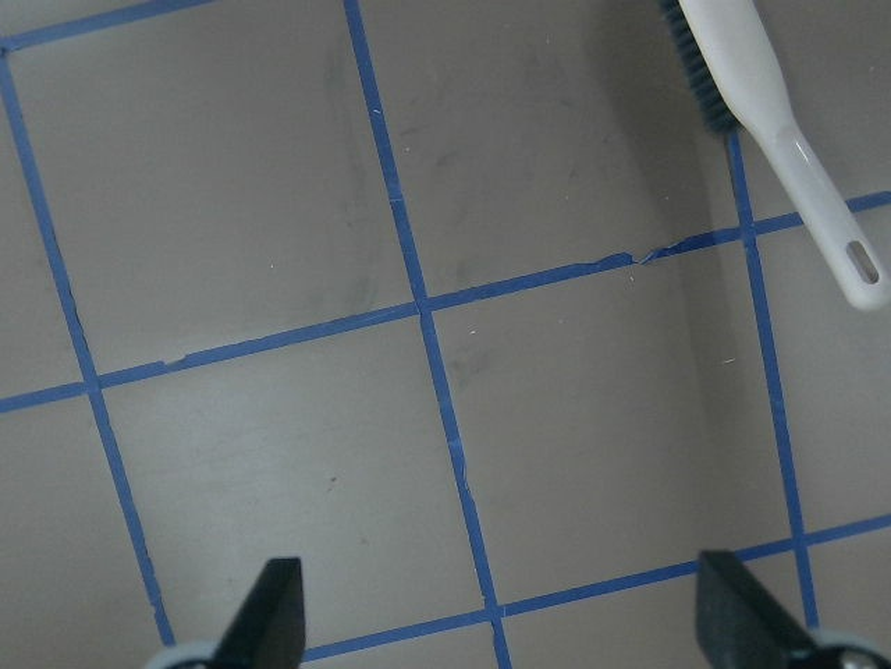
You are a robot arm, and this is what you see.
Sideways adjustment for the brush handle seen at (852, 258), in inches? Leave out the unit. Count right as positive. 9.0
Gripper frame: the brush handle seen at (852, 258)'s up/down offset from the tool axis, in inches? Leave out the unit. Positive means up. 3.3
Robot, how far forward along the gripper's axis is the brush handle seen at (852, 258) from your fingertips, in inches? Leave out the unit. 9.1
